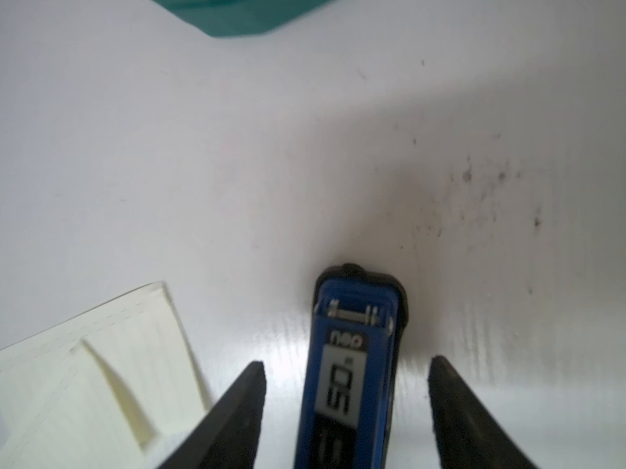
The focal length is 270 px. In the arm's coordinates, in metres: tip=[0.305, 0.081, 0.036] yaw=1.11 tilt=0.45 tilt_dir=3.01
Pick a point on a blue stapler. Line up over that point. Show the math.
Blue stapler: pixel (350, 384)
Where the gripper would land: (344, 372)
Gap right in the image ≈ 0.002 m
Gap up in the image ≈ -0.004 m
Image right, in the arm's axes = (cos(yaw), sin(yaw)) = (cos(1.11), sin(1.11)) = (0.445, 0.896)
Image up, in the arm's axes = (-sin(yaw), cos(yaw)) = (-0.896, 0.445)
Move = gap right × image right + gap up × image up = 0.002 × (0.445, 0.896) + (-0.004) × (-0.896, 0.445) = (0.004, 0.000) m
New position = tip + move = (0.305, 0.081) + (0.004, 0.000) = (0.309, 0.081) m
Distance to move = √(0.004² + 0.000²) = 0.004 m
Lined up before the move (within 0.02 m)? 0.004 < 0.02, so yes
